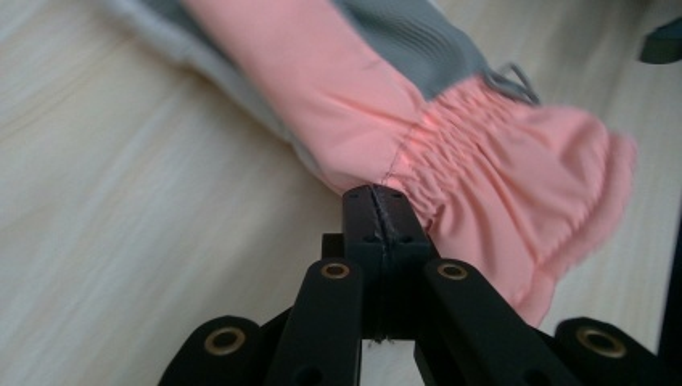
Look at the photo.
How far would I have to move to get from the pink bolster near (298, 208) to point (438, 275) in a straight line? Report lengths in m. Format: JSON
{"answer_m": null}
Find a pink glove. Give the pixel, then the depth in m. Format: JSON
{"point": [378, 89], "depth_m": 0.115}
